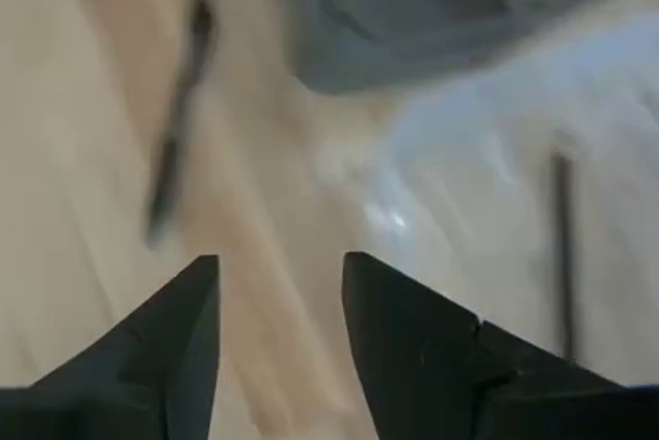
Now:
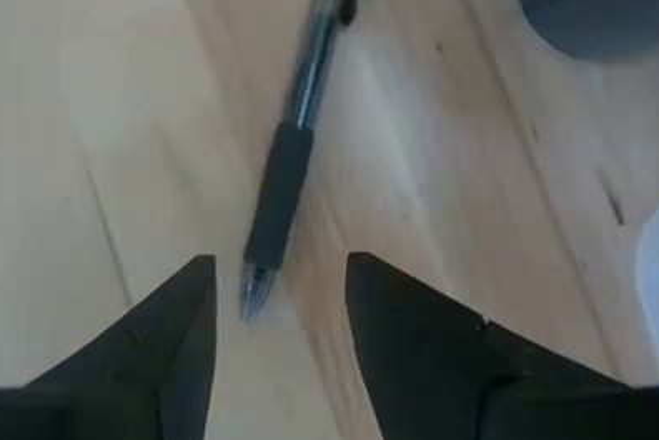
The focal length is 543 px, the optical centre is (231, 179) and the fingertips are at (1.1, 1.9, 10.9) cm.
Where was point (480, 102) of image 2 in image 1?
[274, 118]
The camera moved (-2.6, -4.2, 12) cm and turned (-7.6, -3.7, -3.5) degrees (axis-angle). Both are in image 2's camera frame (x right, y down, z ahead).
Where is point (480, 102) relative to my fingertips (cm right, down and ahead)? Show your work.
In image 1: (274, 118)
Lens distortion: small
Without the rotation = (274, 118) rotated by (7.6, 3.7, 3.5) degrees = (317, 47)
Shift in x = 317 - 480 = -163 px
Pixels from centre = 317 - 231 = 86 px
Depth = (focal length · move right - pixels from centre · move ahead) / shift = (543 · (-2.6) - 86 · 12) / (-163) = (-1411.8 - 1032) / (-163) = -2443.8 / (-163) = 15.0 cm
Right of the camera = (x - centre x) · depth / focal length = (480 - 231) · 15.0 / 543 = 6.9 cm
Down from the camera = (y - centre y) · depth / focal length = (102 - 179) · 15.0 / 543 = -2.1 cm
Offset = (right, down, depth) - fingertips = (6.9, -2.1, 15.0) - (1.1, 1.9, 10.9) = (5.8, -4.0, 4.1) cm
Would closing now pinch that exact spot? no
